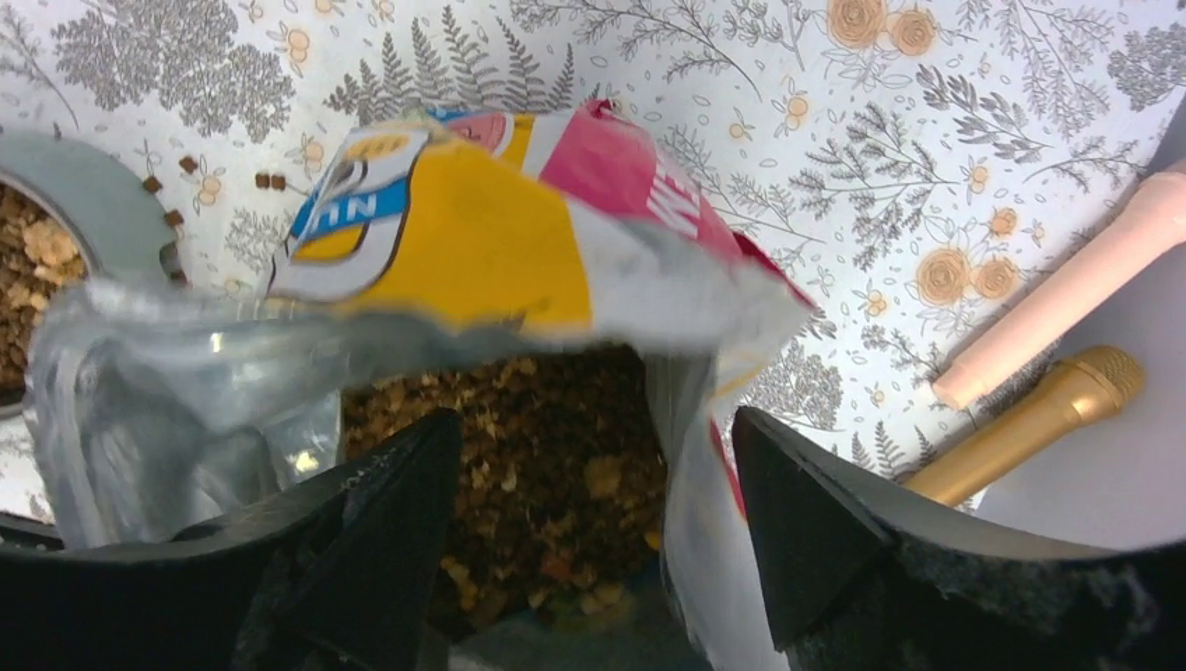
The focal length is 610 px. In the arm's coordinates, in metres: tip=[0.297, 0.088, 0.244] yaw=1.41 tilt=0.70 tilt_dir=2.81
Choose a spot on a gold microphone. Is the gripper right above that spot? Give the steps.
Gold microphone: at (1088, 385)
Spot straight below the gripper: (548, 303)
Offset right in the image: about 0.367 m
Offset up in the image: about -0.061 m
Image right, in the arm's axes = (cos(yaw), sin(yaw)) = (cos(1.41), sin(1.41)) = (0.160, 0.987)
Image up, in the arm's axes = (-sin(yaw), cos(yaw)) = (-0.987, 0.160)
Move = offset right * image right + offset up * image up = 0.367 * (0.160, 0.987) + (-0.061) * (-0.987, 0.160) = (0.119, 0.352) m
Target = tip + move = (0.297, 0.088) + (0.119, 0.352) = (0.416, 0.440) m
Length of the move = sqrt(0.119^2 + 0.352^2) = 0.372 m
Lined up (within 0.02 m)? 0.372 >= 0.02, so no
